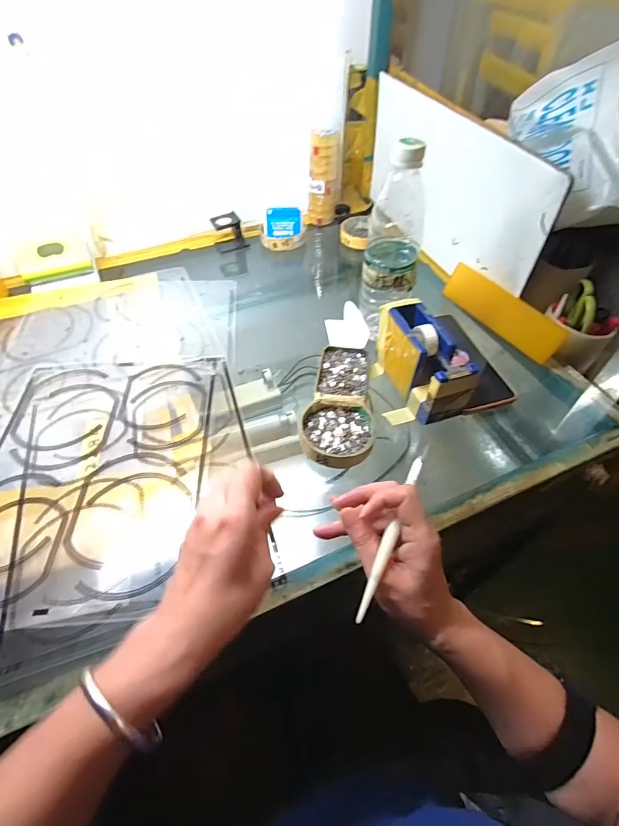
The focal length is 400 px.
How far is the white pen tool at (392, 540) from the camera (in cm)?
30.8
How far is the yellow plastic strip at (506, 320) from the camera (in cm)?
54.9
